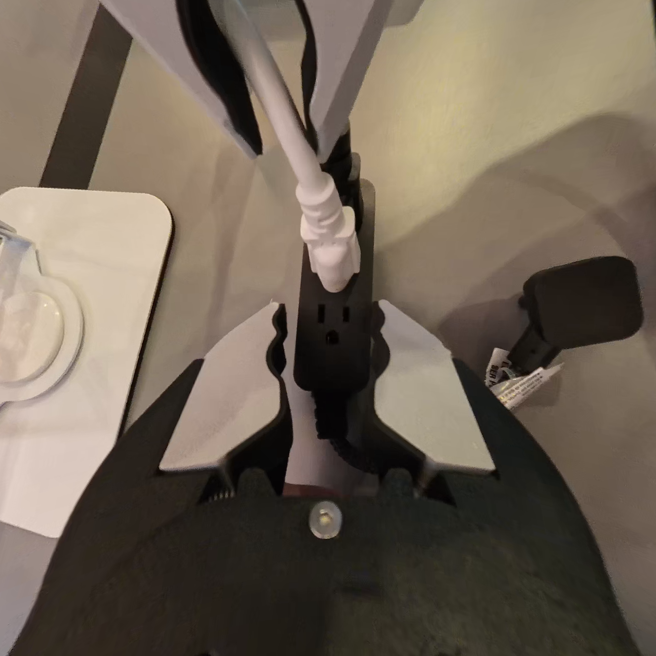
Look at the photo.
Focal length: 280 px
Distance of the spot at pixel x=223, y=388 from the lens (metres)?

~0.080 m

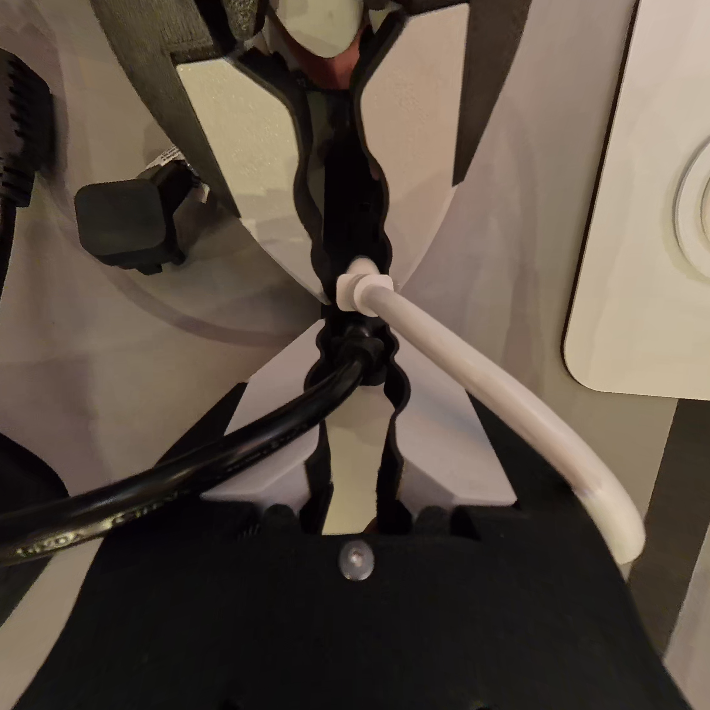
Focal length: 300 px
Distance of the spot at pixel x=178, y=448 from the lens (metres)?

~0.074 m

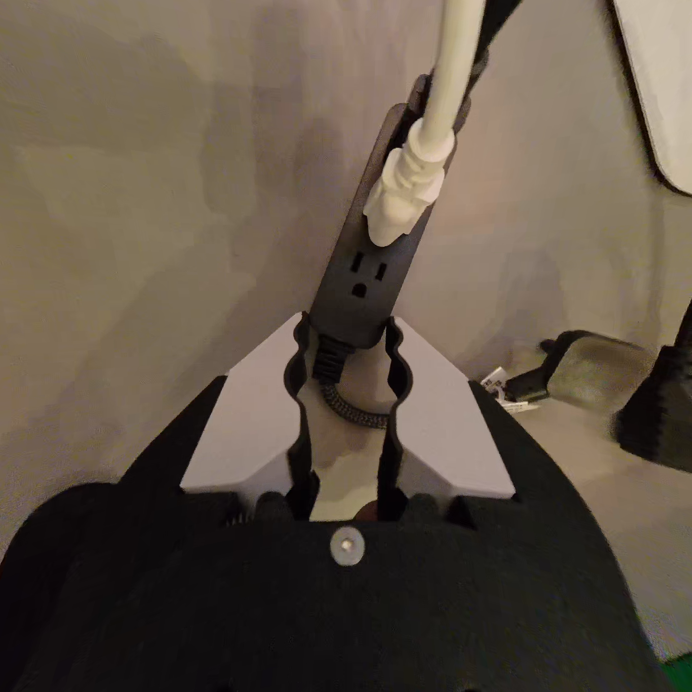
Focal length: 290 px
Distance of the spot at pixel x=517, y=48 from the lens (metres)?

~0.163 m

